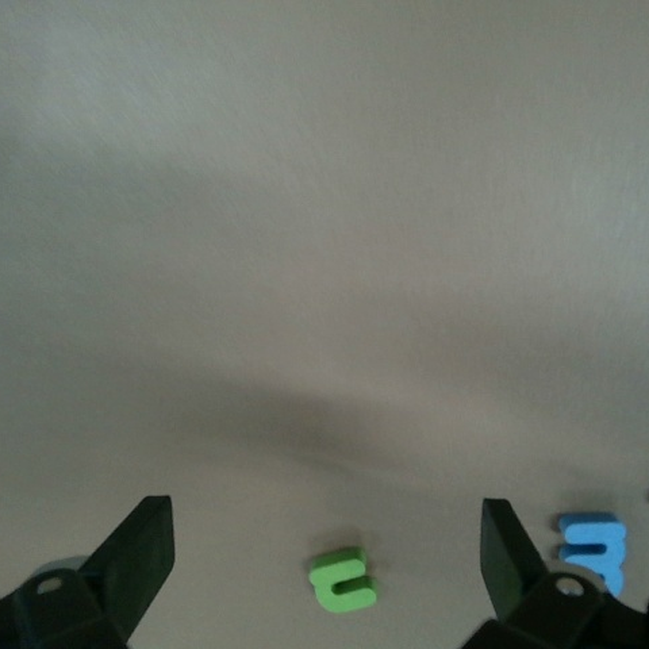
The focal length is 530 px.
Query: To tap the blue E-shaped letter seen at (594, 550) on the edge farthest from the gripper, which edge should the gripper aim for, right or left as seen by the camera?
Result: right
Query: After the wrist spins the camera half a turn around its viewing axis, where would the blue E-shaped letter seen at (594, 550) be relative to the small green letter seen at (344, 579): right or left?
Result: left
